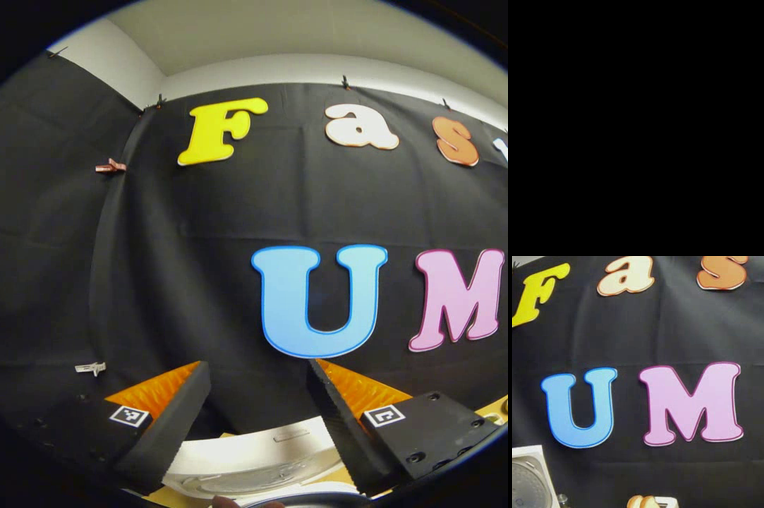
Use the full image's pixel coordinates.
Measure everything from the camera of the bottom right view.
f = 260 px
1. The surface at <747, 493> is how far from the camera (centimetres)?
79.6 cm
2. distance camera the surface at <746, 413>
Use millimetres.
837 mm
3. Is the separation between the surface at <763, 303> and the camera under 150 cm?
yes
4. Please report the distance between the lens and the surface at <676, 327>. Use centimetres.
94.0 cm
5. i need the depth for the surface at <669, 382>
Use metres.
0.919 m
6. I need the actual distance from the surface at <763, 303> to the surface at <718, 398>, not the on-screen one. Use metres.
0.469 m
